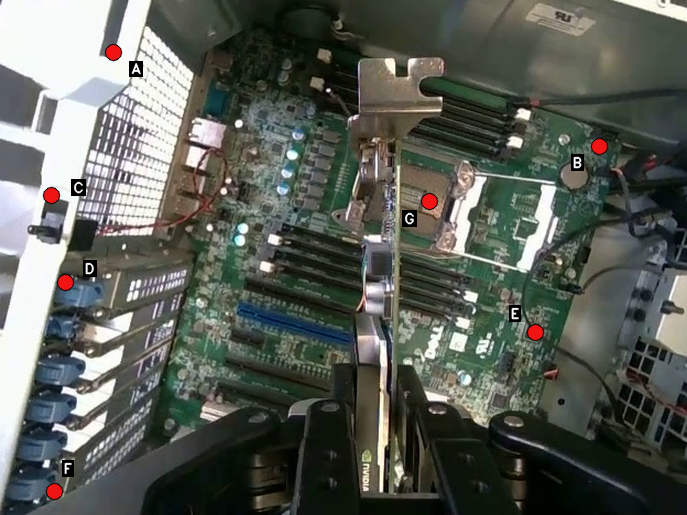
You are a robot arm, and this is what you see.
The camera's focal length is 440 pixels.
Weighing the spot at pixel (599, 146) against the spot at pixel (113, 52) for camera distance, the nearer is the spot at pixel (113, 52).
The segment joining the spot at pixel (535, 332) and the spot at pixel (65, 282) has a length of 12.0 inches.
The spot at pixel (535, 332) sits 12.7 inches from the camera.
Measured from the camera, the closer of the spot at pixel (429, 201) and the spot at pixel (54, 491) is the spot at pixel (54, 491).
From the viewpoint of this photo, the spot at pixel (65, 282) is 8.1 inches away.
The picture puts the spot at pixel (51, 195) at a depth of 7.0 inches.
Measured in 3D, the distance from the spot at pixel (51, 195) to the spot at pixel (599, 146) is 13.7 inches.
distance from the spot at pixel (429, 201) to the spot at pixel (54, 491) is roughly 11.4 inches
